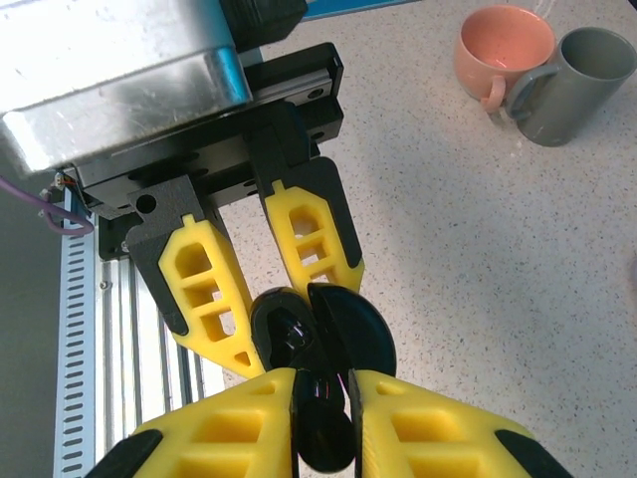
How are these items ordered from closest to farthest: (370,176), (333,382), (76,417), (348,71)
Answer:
1. (333,382)
2. (76,417)
3. (370,176)
4. (348,71)

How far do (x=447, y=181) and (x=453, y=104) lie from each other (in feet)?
0.423

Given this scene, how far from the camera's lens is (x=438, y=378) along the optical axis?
0.397m

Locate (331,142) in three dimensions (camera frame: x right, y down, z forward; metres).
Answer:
(0.016, -0.133, 0.517)

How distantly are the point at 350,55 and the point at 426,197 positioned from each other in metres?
0.262

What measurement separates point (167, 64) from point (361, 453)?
0.078 metres

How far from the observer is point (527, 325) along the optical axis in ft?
1.365

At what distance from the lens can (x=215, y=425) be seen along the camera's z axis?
69 mm

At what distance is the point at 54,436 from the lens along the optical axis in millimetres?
387

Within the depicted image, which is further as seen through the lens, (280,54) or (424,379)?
(280,54)

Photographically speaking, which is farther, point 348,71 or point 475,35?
point 348,71

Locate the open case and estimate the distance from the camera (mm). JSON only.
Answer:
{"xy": [289, 335], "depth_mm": 119}

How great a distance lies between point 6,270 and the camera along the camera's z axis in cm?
46.0

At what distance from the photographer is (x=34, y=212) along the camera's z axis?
0.491 m

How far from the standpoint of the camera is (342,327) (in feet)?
0.380

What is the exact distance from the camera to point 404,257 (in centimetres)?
45.1

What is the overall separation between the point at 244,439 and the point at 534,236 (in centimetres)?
47.1

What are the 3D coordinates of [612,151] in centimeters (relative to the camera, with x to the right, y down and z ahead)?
(37.9, -11.8, 50.0)
